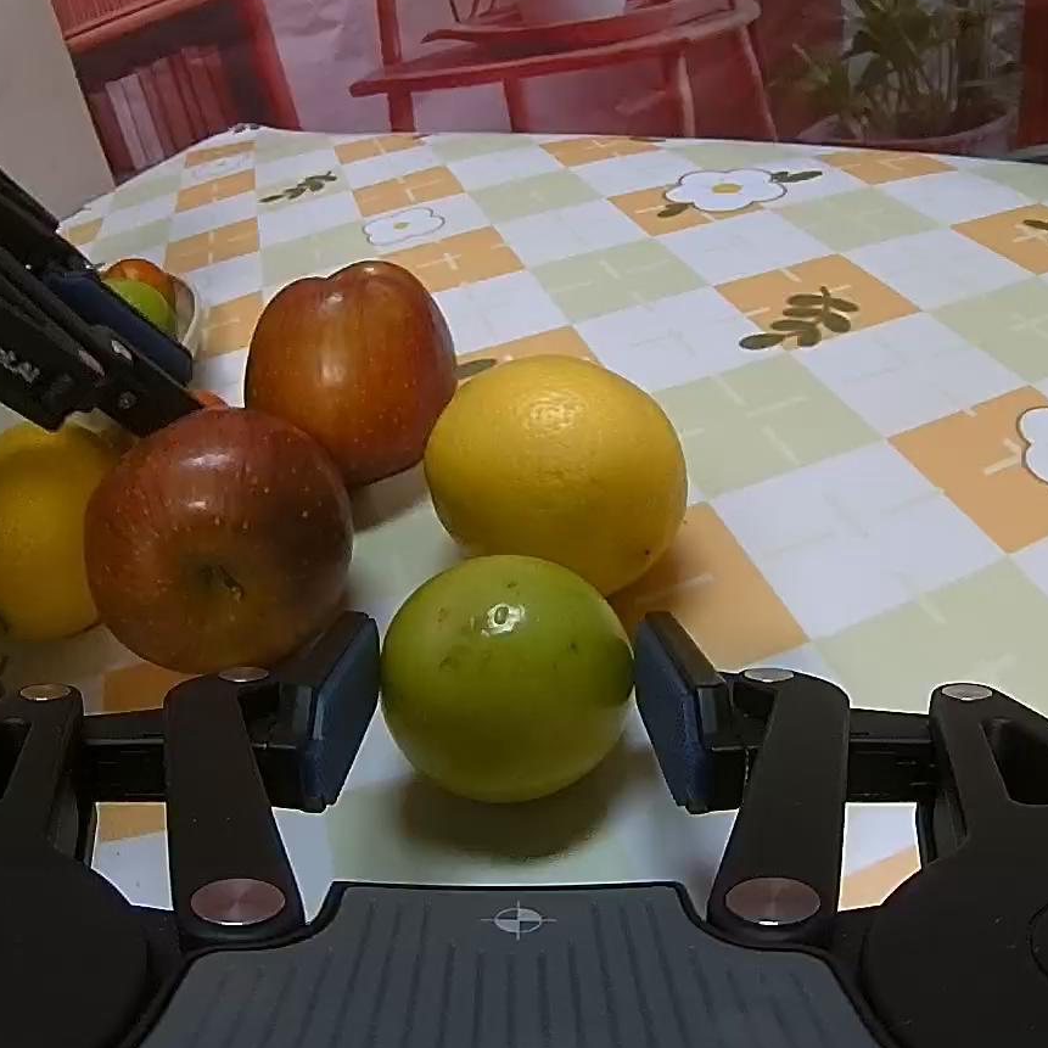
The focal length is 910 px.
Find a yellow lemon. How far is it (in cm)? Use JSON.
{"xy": [556, 468], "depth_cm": 18.5}
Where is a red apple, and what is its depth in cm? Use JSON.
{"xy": [218, 534], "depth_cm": 18.4}
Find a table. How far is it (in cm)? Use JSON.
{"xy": [976, 352], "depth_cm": 26.3}
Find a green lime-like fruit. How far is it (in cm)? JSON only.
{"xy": [508, 674], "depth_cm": 13.2}
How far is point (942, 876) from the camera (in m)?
0.055
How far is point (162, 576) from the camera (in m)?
0.182
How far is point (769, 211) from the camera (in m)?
0.377
